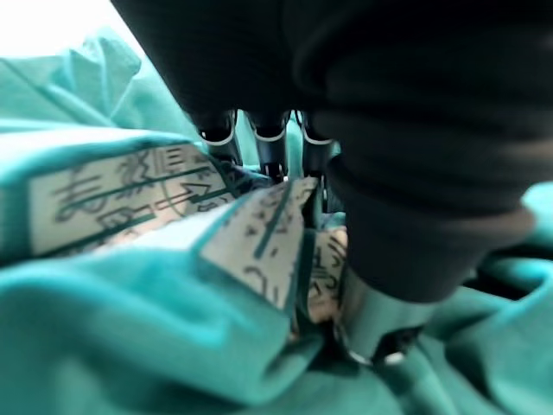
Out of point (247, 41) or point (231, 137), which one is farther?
point (231, 137)

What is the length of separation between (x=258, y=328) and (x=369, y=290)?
33 mm

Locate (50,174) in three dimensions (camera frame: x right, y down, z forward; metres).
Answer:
(-0.069, -0.012, 0.078)

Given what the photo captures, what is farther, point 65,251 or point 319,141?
point 319,141

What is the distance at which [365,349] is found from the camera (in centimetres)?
8.3

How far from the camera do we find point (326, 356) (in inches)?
3.42

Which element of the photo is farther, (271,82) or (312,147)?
(312,147)

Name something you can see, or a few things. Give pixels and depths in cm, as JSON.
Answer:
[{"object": "white printed label", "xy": [258, 233], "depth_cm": 7.9}]

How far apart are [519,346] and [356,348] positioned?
5.6 centimetres

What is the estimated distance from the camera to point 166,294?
0.201ft

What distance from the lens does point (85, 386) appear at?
5.7 cm

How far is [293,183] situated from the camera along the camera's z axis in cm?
9.6

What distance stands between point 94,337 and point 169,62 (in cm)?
7.5

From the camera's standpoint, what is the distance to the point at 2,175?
0.071 metres

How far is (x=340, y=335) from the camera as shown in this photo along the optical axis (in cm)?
8.8

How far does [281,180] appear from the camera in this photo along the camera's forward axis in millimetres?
136

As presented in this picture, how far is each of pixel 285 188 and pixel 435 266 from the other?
51 mm

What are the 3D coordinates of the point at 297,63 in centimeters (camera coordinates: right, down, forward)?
(0.3, -3.6, 6.2)
